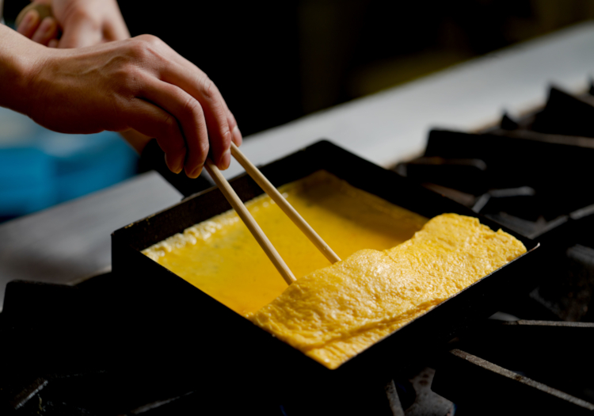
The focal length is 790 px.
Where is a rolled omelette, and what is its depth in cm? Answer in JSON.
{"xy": [384, 288], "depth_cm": 50.3}
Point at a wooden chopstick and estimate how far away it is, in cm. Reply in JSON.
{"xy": [249, 221], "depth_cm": 53.0}
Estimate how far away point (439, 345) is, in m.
0.49
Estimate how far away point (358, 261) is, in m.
0.52
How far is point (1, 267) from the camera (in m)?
0.63
